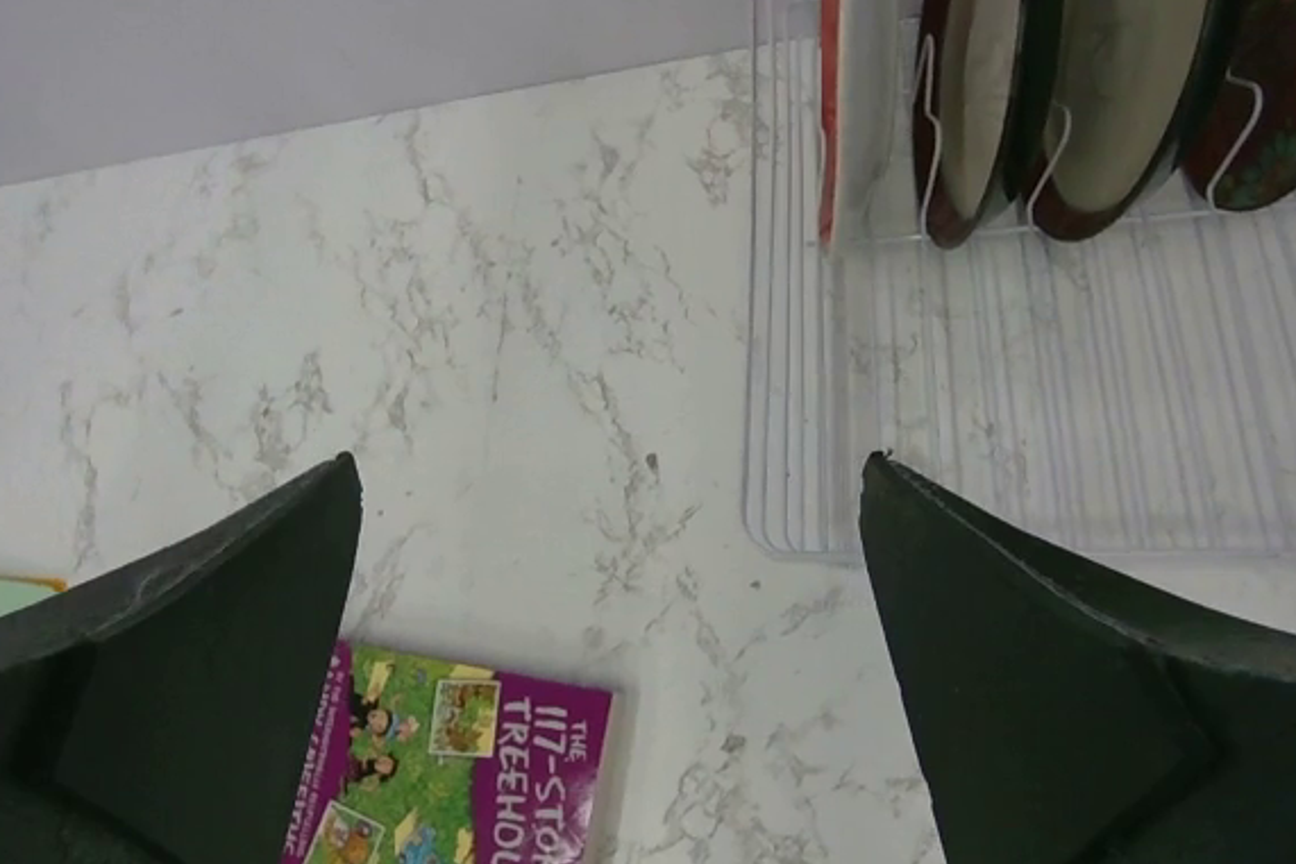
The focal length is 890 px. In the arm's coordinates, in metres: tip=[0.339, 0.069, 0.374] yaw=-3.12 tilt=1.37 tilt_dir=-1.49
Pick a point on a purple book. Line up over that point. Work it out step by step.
Purple book: pixel (448, 785)
Where the gripper would land: (827, 718)
Error right in the picture: about -0.199 m
Error up in the picture: about -0.028 m
Picture right, in the arm's axes = (cos(yaw), sin(yaw)) = (cos(-3.12), sin(-3.12)) = (-1.000, -0.022)
Picture up, in the arm's axes = (-sin(yaw), cos(yaw)) = (0.022, -1.000)
Move = error right * picture right + error up * picture up = -0.199 * (-1.000, -0.022) + (-0.028) * (0.022, -1.000) = (0.198, 0.032) m
New position = tip + move = (0.339, 0.069) + (0.198, 0.032) = (0.537, 0.101) m
Distance to move = sqrt(0.198^2 + 0.032^2) = 0.201 m
Lined up already (within 0.02 m)? 0.201 >= 0.02, so no
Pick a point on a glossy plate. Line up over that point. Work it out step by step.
Glossy plate: pixel (988, 48)
Where the gripper would land: (827, 718)
Error right in the picture: about 0.128 m
Error up in the picture: about 0.292 m
Picture right, in the arm's axes = (cos(yaw), sin(yaw)) = (cos(-3.12), sin(-3.12)) = (-1.000, -0.022)
Picture up, in the arm's axes = (-sin(yaw), cos(yaw)) = (0.022, -1.000)
Move = error right * picture right + error up * picture up = 0.128 * (-1.000, -0.022) + 0.292 * (0.022, -1.000) = (-0.122, -0.295) m
New position = tip + move = (0.339, 0.069) + (-0.122, -0.295) = (0.217, -0.226) m
Distance to move = sqrt((-0.122)^2 + (-0.295)^2) = 0.319 m
Lined up already (within 0.02 m)? 0.319 >= 0.02, so no
